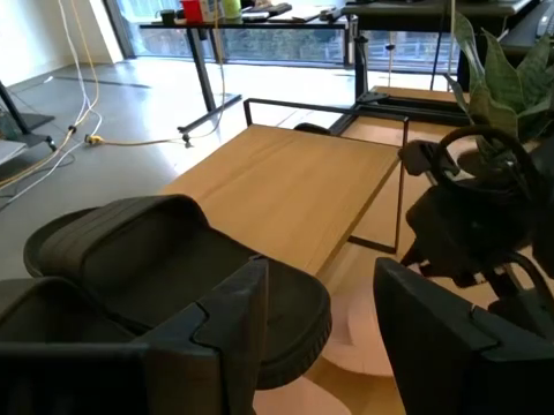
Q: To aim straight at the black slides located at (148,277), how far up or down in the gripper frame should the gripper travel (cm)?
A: 6.5 down
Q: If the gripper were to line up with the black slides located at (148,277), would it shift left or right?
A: left
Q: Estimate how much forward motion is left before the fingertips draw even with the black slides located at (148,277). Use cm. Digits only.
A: 11.2
